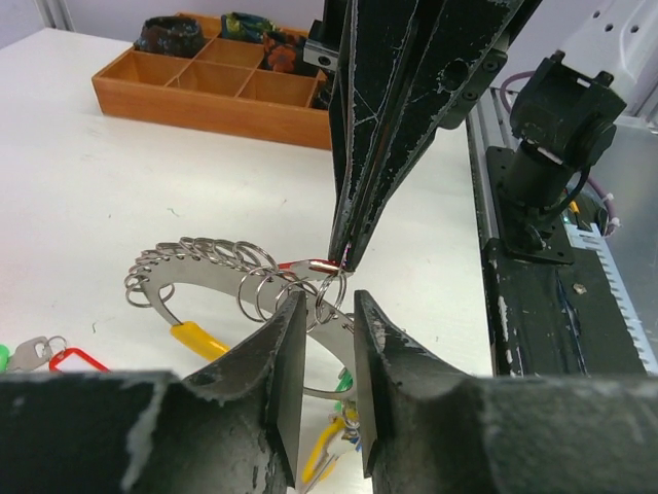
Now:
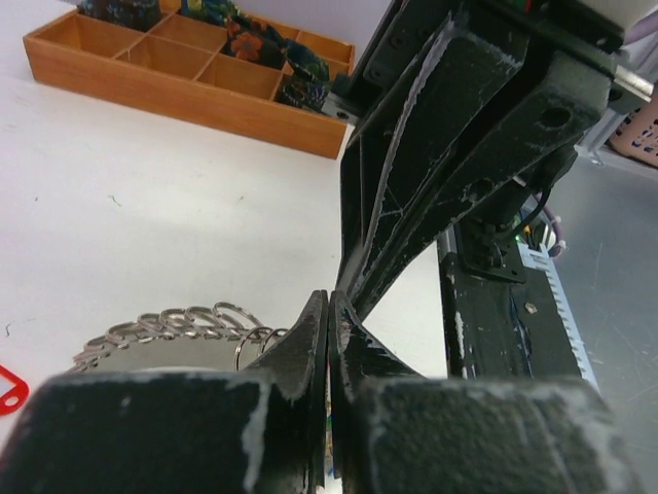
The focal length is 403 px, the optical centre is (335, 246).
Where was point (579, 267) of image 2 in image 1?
[636, 244]
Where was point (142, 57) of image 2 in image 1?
[190, 81]
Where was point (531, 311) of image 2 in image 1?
[580, 292]
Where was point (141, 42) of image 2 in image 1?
[188, 68]
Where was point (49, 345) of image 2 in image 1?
[127, 339]
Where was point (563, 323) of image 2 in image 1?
[617, 303]
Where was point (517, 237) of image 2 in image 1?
[565, 218]
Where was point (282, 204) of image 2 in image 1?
[323, 203]
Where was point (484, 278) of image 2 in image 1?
[529, 261]
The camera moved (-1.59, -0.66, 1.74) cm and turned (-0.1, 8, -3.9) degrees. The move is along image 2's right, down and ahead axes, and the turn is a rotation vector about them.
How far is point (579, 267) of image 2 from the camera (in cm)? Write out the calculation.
Match in image 1: (636, 244)
Lens distortion: small
Without the rotation = (636, 244) rotated by (0.1, -8, 3.9) degrees = (556, 260)
Disparity in x = 556 - 579 = -23 px
Pixels from centre = 556 - 335 = 221 px
Depth = (focal length × move right - pixels from centre × move ahead) / disparity = (403 × (-1.59) - 221 × 1.74) / (-23) = (-640.77 - 384.54) / (-23) = -1025.31 / (-23) = 44.6 cm
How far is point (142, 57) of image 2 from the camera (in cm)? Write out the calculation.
Match in image 1: (190, 81)
Lens distortion: small
Without the rotation = (190, 81) rotated by (0.1, -8, 3.9) degrees = (135, 58)
Disparity in x = 135 - 142 = -7 px, too small to triangulate
Depth ≈ 47.0 cm
